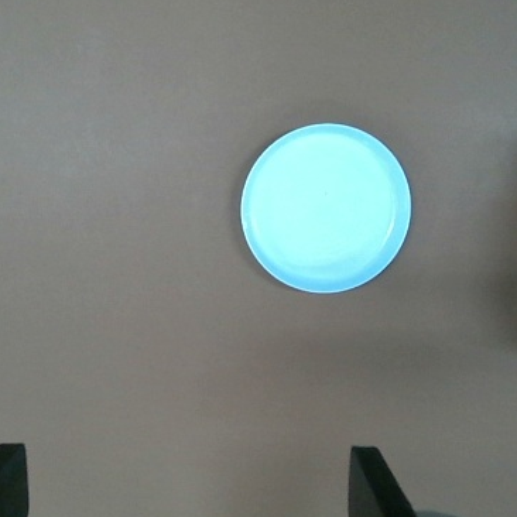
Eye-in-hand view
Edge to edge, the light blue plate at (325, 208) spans 18.7 centimetres.
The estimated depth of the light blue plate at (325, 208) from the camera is 61.7 centimetres.
